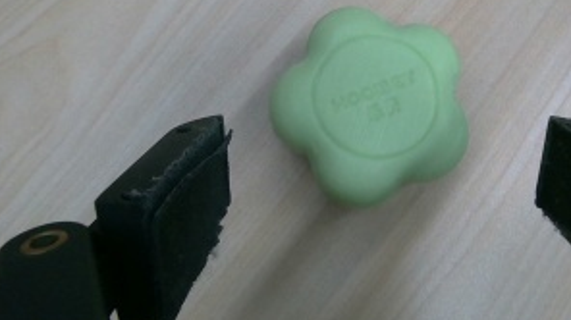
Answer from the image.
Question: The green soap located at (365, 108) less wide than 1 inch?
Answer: no

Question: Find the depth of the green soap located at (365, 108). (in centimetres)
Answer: The depth is 12.7 centimetres.

